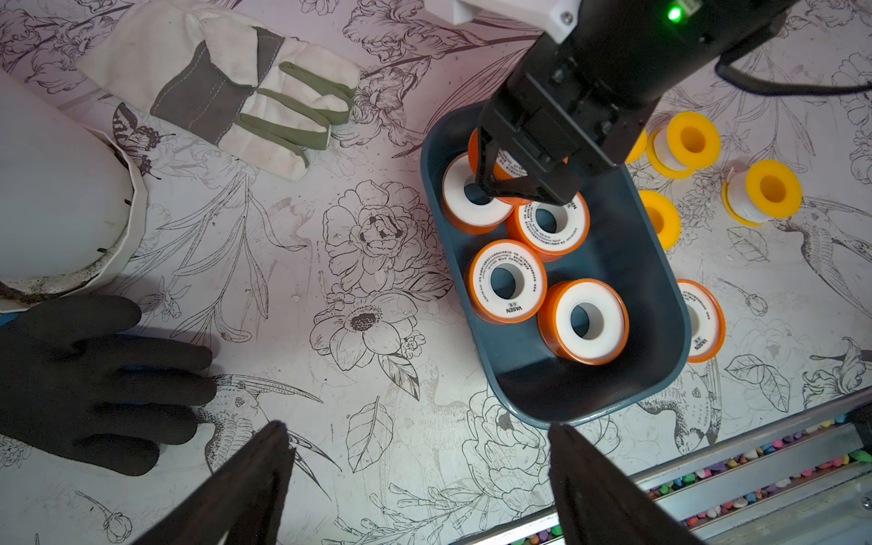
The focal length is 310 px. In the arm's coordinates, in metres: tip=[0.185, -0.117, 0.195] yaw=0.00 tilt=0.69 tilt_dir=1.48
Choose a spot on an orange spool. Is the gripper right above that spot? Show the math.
Orange spool: at (595, 347)
Spot straight below the gripper: (407, 374)
Error right in the image ≈ 0.162 m
Error up in the image ≈ 0.023 m
Image right, in the arm's axes = (cos(yaw), sin(yaw)) = (cos(0.00), sin(0.00)) = (1.000, 0.000)
Image up, in the arm's axes = (-sin(yaw), cos(yaw)) = (0.000, 1.000)
Move = error right · image right + error up · image up = 0.162 · (1.000, 0.000) + 0.023 · (0.000, 1.000) = (0.162, 0.023) m
Goal = tip + move = (0.185, -0.117) + (0.162, 0.023) = (0.347, -0.094) m
Length of the move = √(0.162² + 0.023²) = 0.164 m
Lined up (within 0.02 m)? 0.164 ≥ 0.02, so no
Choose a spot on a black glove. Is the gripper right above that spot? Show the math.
Black glove: at (95, 411)
Spot straight below the gripper: (407, 374)
Error right in the image ≈ -0.244 m
Error up in the image ≈ -0.021 m
Image right, in the arm's axes = (cos(yaw), sin(yaw)) = (cos(0.00), sin(0.00)) = (1.000, 0.000)
Image up, in the arm's axes = (-sin(yaw), cos(yaw)) = (0.000, 1.000)
Move = error right · image right + error up · image up = -0.244 · (1.000, 0.000) + (-0.021) · (0.000, 1.000) = (-0.244, -0.021) m
Goal = tip + move = (0.185, -0.117) + (-0.244, -0.021) = (-0.059, -0.138) m
Length of the move = √((-0.244)² + (-0.021)²) = 0.245 m
Lined up (within 0.02 m)? 0.245 ≥ 0.02, so no
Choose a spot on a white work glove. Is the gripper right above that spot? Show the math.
White work glove: at (246, 86)
Spot straight below the gripper: (407, 374)
Error right in the image ≈ -0.166 m
Error up in the image ≈ 0.269 m
Image right, in the arm's axes = (cos(yaw), sin(yaw)) = (cos(0.00), sin(0.00)) = (1.000, 0.000)
Image up, in the arm's axes = (-sin(yaw), cos(yaw)) = (0.000, 1.000)
Move = error right · image right + error up · image up = -0.166 · (1.000, 0.000) + 0.269 · (0.000, 1.000) = (-0.166, 0.269) m
Goal = tip + move = (0.185, -0.117) + (-0.166, 0.269) = (0.019, 0.152) m
Length of the move = √((-0.166)² + 0.269²) = 0.316 m
Lined up (within 0.02 m)? 0.316 ≥ 0.02, so no
